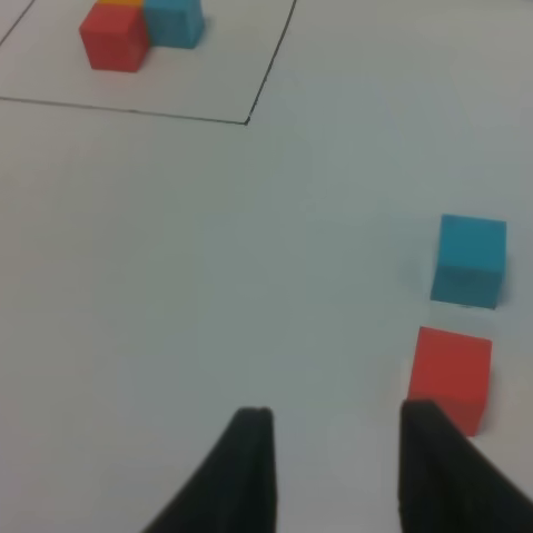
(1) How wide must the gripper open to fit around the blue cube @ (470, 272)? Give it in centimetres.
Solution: 4.0 centimeters
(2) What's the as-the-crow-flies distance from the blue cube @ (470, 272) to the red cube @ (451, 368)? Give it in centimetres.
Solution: 7.3 centimeters
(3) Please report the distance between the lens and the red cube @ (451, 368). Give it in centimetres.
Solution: 35.4 centimeters
